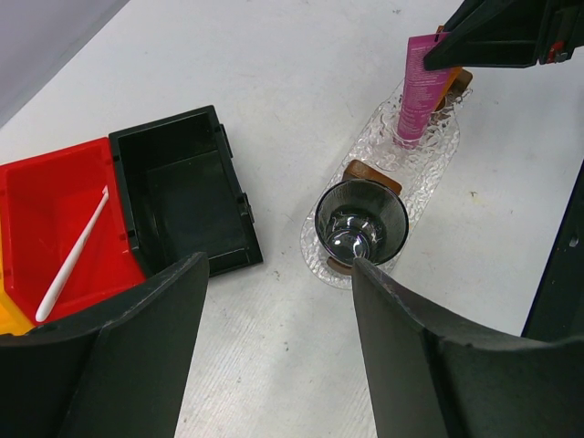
Query: Which way is the red plastic bin @ 51,193 from the fingertips, left or right, and how far?
Result: Left 11.2 inches.
Query: Which way is the black bin @ 185,205 from the fingertips, left or right, and how far?
Result: Left 5.0 inches.
Query: Would the hand remain short of the black bin @ 185,205 following a 10 inches forward move along its axis? Answer yes or no.
Result: No.
Query: What's the forward offset of the red plastic bin @ 51,193 from the fingertips along the tool axis?
Result: 8.3 inches.
